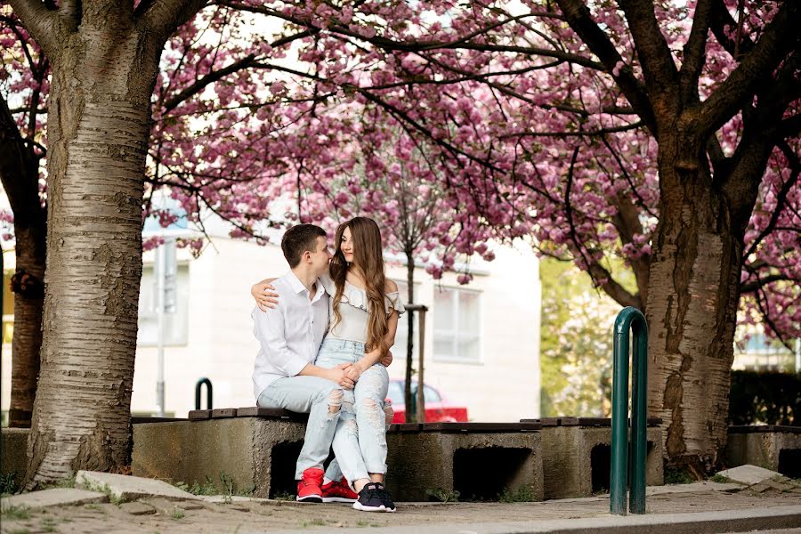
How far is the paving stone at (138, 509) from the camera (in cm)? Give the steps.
Endpoints: (122, 509), (155, 508)
Actual size ≈ 15.3 cm
Size in pixels = √((155 - 122)² + (509 - 508)²) = 33 px
Focal length ≈ 2110 px
Depth = focal length × actual size / size in pixels = 2110 × 15.3 / 33 = 978.3 cm
